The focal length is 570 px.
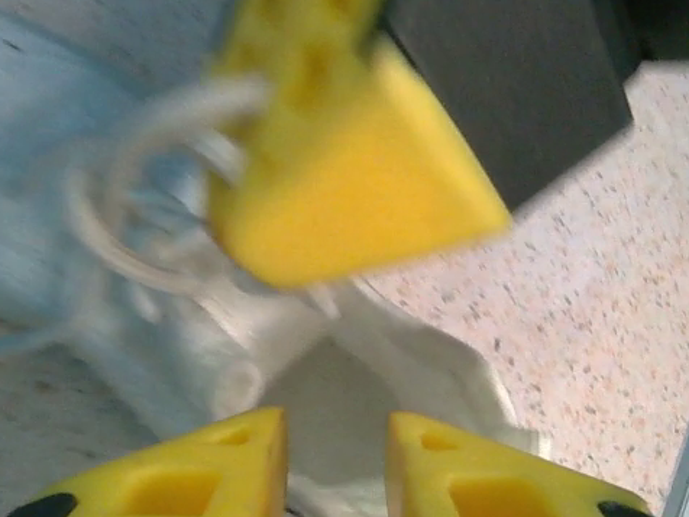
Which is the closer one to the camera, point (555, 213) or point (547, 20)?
point (547, 20)

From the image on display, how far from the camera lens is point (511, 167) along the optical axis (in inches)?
3.17

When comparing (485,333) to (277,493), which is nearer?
(277,493)

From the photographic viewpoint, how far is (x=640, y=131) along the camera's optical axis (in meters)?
0.333

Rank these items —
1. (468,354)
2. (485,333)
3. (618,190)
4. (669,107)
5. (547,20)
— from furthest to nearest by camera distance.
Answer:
(669,107), (618,190), (485,333), (468,354), (547,20)

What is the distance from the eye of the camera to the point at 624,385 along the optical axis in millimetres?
260

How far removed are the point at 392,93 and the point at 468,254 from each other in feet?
0.636

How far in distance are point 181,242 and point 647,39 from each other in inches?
4.29

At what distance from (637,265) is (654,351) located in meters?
0.044

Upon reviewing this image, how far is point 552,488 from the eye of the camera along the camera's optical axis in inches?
2.69

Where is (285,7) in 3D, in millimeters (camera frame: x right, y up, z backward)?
(-9, 38, -84)

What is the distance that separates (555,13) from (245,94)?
0.044 meters

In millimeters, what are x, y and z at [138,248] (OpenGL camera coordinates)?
(-51, 3, -138)

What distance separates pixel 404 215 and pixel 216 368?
69mm

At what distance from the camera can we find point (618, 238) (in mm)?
293

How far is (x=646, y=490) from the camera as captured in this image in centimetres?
24.4

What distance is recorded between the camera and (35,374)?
171mm

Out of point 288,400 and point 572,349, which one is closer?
point 288,400

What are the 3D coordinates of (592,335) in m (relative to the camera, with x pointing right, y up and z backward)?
(0.114, -0.035, -0.262)

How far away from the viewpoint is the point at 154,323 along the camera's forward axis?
131 mm

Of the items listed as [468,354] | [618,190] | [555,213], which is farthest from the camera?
[618,190]

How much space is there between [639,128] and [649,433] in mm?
178

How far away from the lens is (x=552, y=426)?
0.237m
